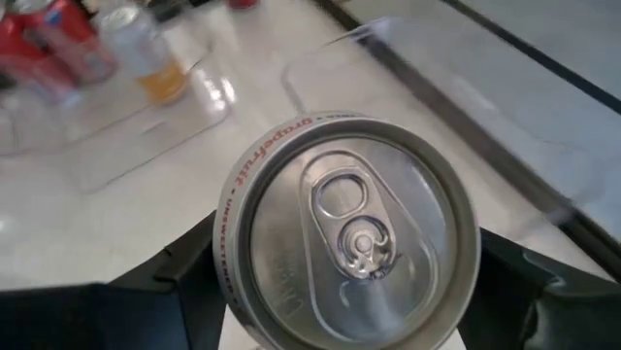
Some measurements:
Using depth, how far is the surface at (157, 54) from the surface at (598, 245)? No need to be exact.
About 540 millimeters apart.

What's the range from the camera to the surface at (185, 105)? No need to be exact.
Approximately 465 millimeters.

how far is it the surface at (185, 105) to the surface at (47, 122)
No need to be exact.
It's about 221 millimeters.

